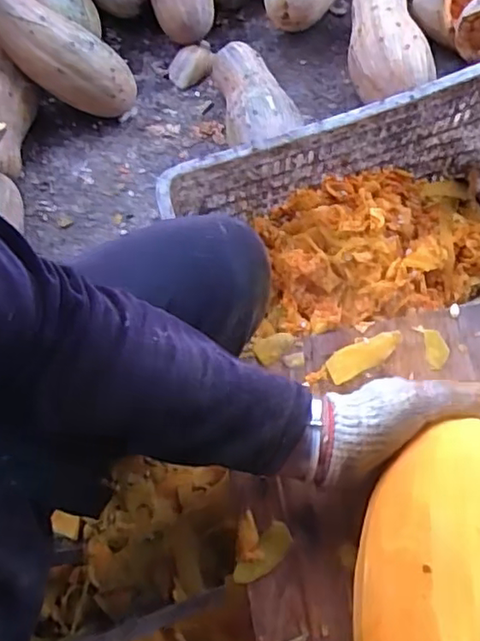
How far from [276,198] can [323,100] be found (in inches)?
12.39

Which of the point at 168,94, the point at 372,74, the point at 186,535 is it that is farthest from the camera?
the point at 168,94

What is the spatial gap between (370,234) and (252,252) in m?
0.378

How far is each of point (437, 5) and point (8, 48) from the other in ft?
2.352

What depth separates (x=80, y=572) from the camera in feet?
2.569

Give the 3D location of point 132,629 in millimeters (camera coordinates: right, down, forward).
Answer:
(-94, 269, 552)

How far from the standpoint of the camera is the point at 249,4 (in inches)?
41.81

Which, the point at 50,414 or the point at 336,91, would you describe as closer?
the point at 50,414

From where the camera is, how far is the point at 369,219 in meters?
0.812

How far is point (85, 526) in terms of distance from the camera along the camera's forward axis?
81.2 centimetres

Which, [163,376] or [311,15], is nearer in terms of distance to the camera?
[163,376]

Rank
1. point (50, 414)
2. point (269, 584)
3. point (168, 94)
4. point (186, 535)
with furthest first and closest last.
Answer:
point (168, 94)
point (186, 535)
point (269, 584)
point (50, 414)

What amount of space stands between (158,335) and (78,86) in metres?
0.672

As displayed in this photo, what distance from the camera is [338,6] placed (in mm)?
1079

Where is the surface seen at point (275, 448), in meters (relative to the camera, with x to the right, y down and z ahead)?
(0.024, 0.085, 0.412)

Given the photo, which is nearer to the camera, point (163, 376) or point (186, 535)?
point (163, 376)

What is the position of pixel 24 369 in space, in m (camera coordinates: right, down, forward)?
(-0.130, 0.028, 0.366)

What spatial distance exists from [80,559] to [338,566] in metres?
0.435

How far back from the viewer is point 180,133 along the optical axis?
40.29 inches

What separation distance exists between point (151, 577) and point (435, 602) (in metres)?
0.484

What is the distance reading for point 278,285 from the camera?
880 millimetres

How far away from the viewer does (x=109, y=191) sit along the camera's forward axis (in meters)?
0.994

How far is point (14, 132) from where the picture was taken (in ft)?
3.073
